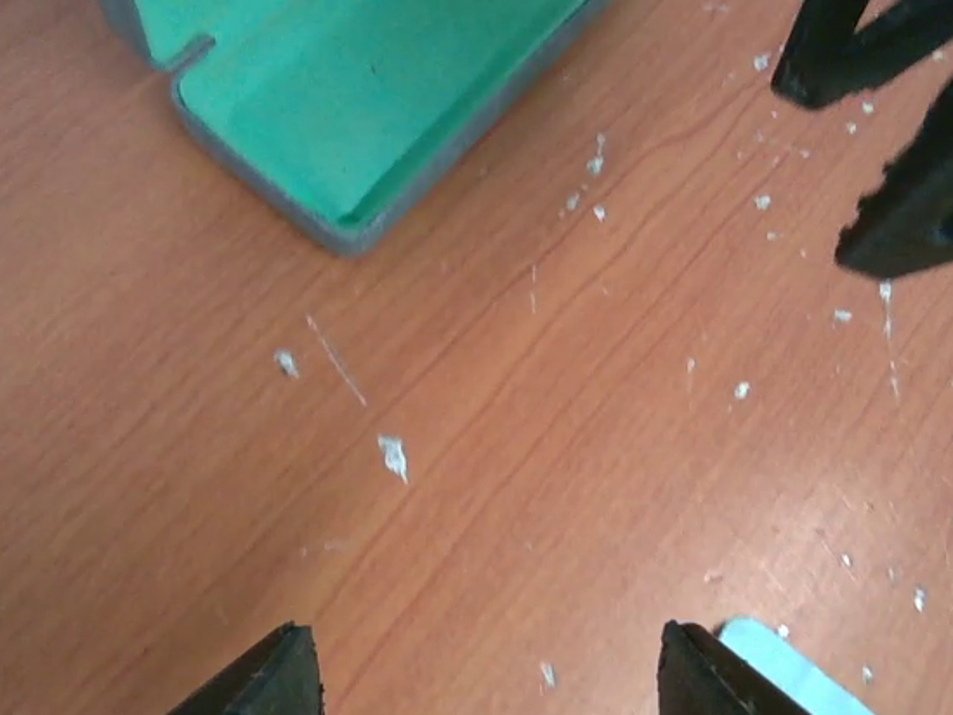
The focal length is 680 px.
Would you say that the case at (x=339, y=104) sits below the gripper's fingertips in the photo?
no
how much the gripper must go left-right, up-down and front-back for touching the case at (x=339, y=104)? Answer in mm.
left by 45 mm; up by 72 mm; forward by 150 mm
